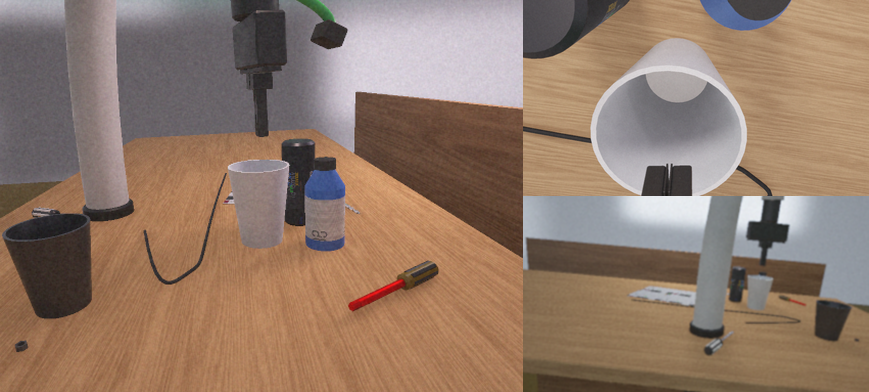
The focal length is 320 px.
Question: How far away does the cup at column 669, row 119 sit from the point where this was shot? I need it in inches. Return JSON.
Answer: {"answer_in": 10.4}

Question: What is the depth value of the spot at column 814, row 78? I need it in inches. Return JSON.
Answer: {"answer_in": 11.3}

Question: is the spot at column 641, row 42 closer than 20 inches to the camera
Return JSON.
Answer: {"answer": true}

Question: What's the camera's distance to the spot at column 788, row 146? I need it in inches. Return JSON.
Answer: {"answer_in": 12.4}

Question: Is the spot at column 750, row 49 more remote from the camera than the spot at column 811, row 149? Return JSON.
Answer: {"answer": false}

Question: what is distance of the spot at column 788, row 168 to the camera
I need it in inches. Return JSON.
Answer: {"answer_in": 12.8}

